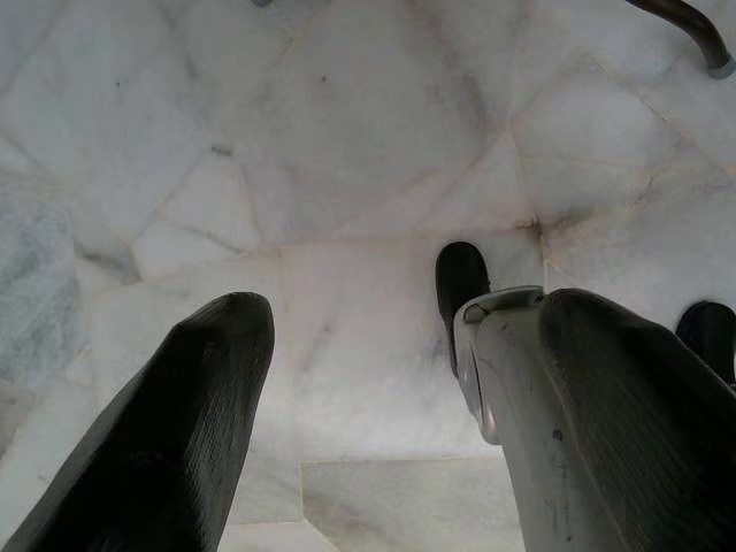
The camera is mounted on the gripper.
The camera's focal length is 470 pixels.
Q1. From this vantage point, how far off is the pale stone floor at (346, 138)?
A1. Approximately 66.7 cm.

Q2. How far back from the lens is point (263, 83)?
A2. The camera is 68.0 cm from point (263, 83).

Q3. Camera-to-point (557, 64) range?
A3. About 63.6 cm from the camera.

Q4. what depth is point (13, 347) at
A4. Roughly 74.2 cm from the viewpoint.

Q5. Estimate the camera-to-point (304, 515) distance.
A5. Roughly 69.5 cm from the viewpoint.

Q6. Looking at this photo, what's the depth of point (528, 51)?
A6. 63.9 cm from the camera.

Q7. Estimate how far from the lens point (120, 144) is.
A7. Somewhere near 71.0 cm.

